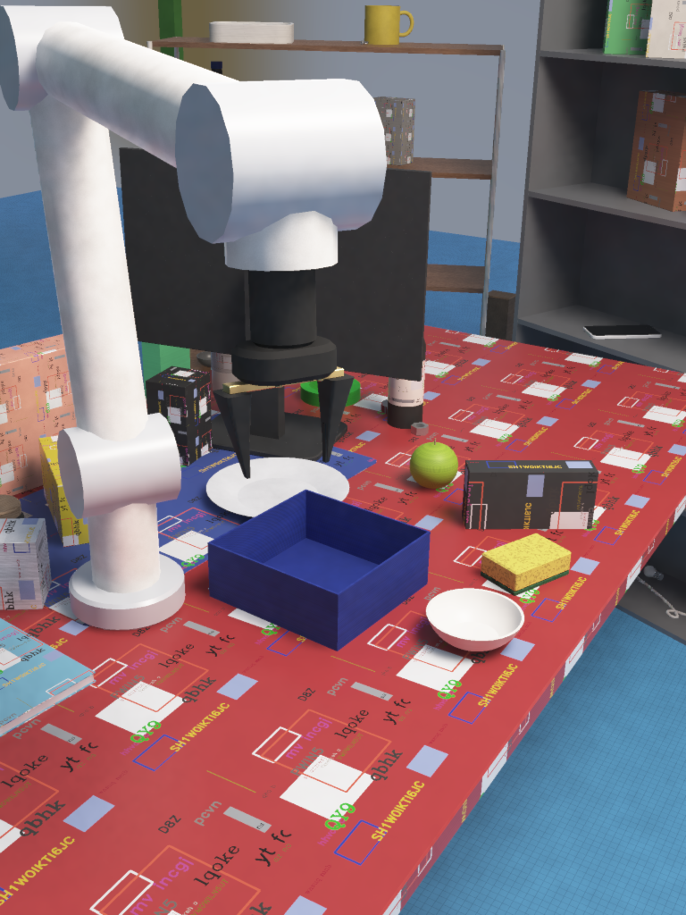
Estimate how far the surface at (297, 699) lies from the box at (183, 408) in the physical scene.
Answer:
about 2.0 ft
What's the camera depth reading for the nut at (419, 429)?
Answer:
about 5.9 ft
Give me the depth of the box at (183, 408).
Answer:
about 5.3 ft
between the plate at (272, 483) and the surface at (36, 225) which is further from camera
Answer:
the surface at (36, 225)
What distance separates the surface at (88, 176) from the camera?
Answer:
about 3.7 ft
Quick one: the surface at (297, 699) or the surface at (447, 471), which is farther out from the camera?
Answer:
the surface at (447, 471)
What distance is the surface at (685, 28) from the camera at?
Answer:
about 6.8 ft
